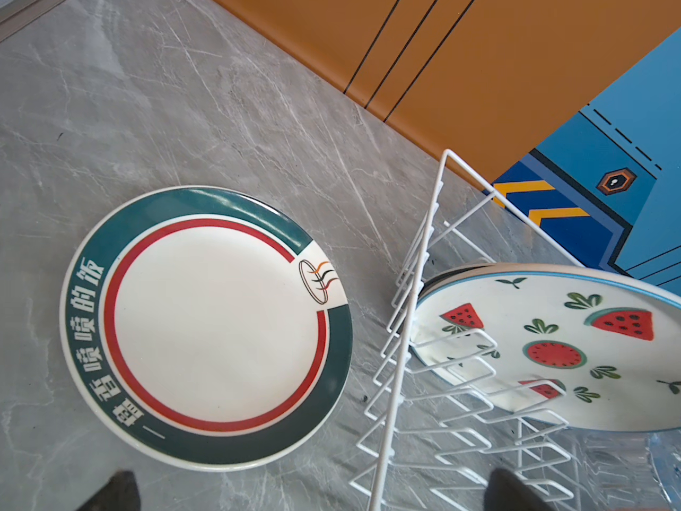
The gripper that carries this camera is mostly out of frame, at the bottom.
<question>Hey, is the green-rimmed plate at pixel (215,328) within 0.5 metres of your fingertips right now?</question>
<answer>Yep.</answer>
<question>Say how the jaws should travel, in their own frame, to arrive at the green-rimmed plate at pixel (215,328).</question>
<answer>0.072 metres left, 0.057 metres down, 0.165 metres forward.</answer>
